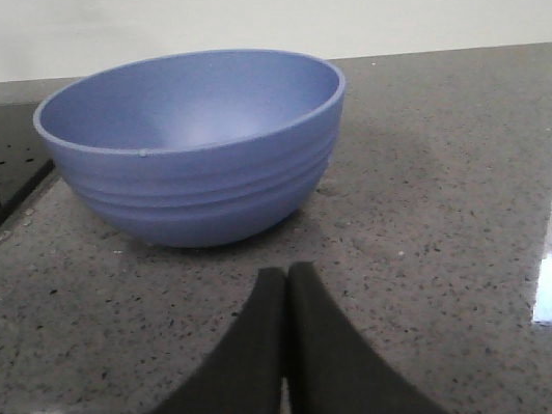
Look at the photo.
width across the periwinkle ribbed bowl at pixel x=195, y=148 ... 120 mm
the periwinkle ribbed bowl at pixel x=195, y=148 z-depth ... 189 mm
